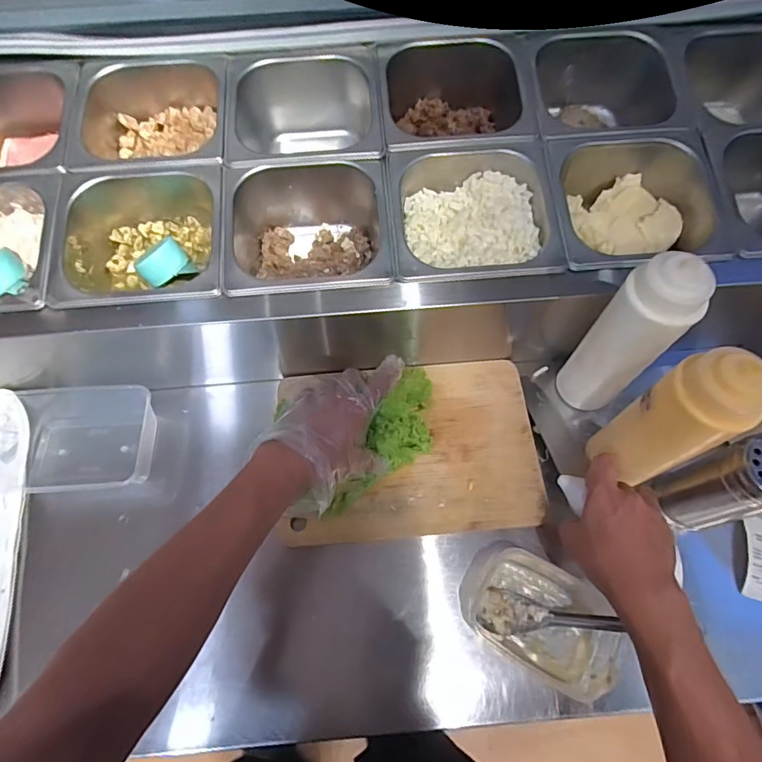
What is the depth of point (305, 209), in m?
0.47
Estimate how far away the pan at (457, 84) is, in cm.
57.3
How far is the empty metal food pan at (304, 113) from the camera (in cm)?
57.4
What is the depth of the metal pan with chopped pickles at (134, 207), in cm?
51.7
